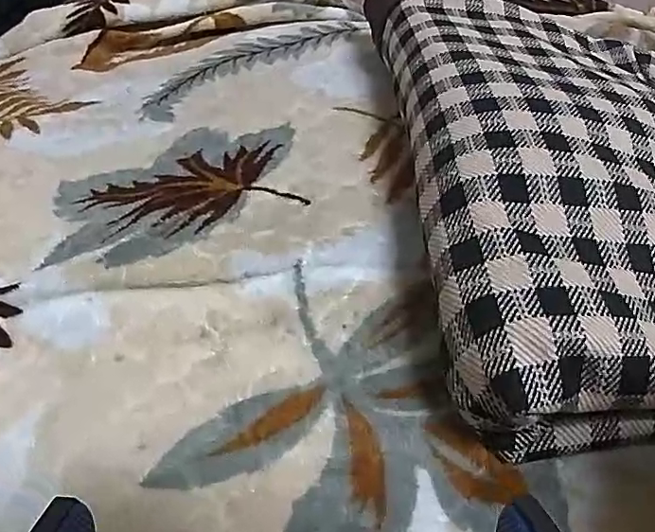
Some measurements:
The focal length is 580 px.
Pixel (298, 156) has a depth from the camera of 35cm.
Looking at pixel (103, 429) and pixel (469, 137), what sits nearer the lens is pixel (103, 429).
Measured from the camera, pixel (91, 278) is 27cm away.
